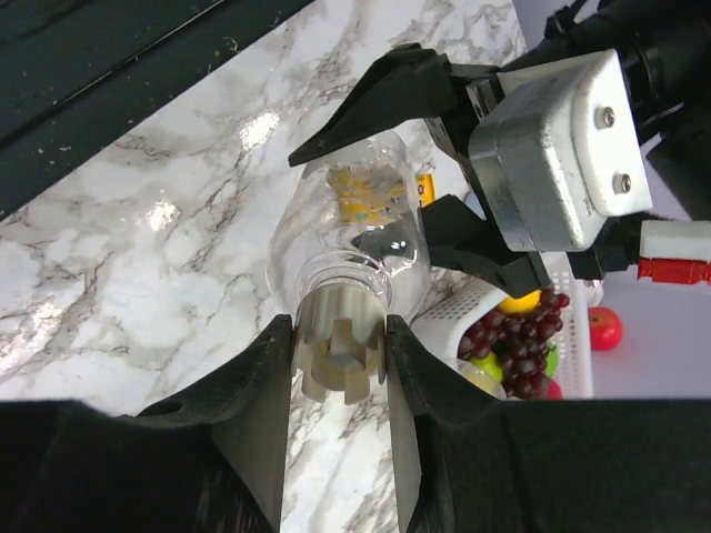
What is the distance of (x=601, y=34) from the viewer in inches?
7.14

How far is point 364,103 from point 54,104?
0.247 meters

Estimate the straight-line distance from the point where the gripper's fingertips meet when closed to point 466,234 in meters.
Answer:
0.103

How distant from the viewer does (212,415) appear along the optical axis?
2.75 inches

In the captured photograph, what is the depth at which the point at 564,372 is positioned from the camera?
0.647 meters

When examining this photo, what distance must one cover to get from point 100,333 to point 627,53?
37.9cm

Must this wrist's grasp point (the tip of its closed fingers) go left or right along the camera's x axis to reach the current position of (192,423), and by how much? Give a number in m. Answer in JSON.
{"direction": "left", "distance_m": 0.017}

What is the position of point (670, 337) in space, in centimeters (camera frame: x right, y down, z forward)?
(53.3, 11.7, 73.7)

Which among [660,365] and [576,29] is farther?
[660,365]

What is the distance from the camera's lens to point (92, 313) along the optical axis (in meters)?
0.334

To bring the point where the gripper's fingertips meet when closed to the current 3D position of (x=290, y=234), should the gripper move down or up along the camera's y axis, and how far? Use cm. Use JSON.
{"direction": "up", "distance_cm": 3.4}

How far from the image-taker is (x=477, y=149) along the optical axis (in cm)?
12.0

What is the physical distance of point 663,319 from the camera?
2.513 feet

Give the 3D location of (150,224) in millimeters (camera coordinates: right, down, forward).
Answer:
(-168, -35, 350)

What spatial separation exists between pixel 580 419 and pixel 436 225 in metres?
0.217

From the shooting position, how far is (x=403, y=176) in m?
0.212

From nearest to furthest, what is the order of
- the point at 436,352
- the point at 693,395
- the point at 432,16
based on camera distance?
the point at 436,352 → the point at 432,16 → the point at 693,395

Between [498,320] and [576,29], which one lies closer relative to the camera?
[576,29]

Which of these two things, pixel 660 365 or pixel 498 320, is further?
pixel 660 365

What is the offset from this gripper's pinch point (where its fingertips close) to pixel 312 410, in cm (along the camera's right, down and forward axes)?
(-4.4, 13.4, 32.4)

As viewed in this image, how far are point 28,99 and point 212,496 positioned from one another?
342mm

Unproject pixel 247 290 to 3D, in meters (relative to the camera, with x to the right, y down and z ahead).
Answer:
(-0.104, 0.020, 0.409)

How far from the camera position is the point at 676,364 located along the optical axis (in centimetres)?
69.8

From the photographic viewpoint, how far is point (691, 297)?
76.7 cm

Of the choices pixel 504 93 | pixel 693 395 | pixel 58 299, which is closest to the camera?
pixel 504 93

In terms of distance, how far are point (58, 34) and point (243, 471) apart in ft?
1.146
